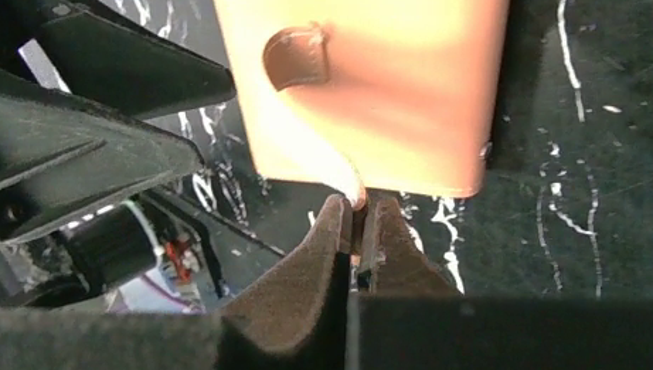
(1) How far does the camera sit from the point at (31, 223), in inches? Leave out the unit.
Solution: 9.7
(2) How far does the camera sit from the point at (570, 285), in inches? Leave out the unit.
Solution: 8.0
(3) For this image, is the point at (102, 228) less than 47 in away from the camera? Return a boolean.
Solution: True
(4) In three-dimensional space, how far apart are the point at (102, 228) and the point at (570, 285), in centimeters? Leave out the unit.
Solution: 41.1
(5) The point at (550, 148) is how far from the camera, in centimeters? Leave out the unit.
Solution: 18.3
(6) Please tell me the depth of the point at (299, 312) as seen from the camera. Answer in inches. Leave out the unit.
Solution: 3.2
